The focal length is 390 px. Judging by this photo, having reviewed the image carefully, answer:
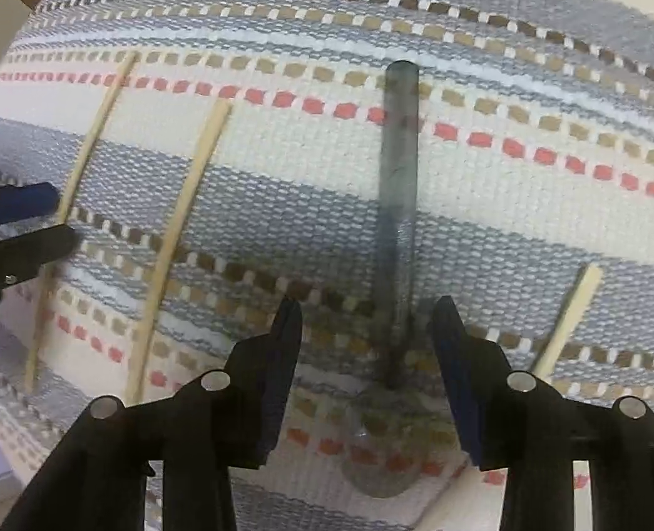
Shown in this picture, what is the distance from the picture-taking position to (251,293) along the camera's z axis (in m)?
0.146

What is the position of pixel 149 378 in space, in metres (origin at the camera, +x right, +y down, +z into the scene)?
(-0.080, 0.052, 0.156)

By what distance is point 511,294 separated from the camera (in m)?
0.127

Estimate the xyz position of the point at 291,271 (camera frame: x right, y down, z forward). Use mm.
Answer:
(-13, 2, 143)

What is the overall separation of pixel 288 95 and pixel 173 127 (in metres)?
0.056

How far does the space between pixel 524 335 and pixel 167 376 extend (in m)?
0.145

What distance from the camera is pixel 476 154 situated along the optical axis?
0.130 m

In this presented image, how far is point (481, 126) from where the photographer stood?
12.9 centimetres

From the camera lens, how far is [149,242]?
15.6 cm

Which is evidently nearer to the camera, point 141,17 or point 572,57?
point 572,57

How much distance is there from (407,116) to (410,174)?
2.3cm

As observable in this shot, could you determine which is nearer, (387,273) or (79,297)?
(387,273)

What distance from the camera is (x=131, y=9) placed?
6.49 inches

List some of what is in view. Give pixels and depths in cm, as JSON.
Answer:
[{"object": "grey spoon", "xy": [400, 198], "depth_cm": 13.5}]

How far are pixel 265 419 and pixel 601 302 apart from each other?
4.94 inches

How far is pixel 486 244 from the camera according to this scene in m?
0.129

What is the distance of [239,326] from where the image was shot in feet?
0.482
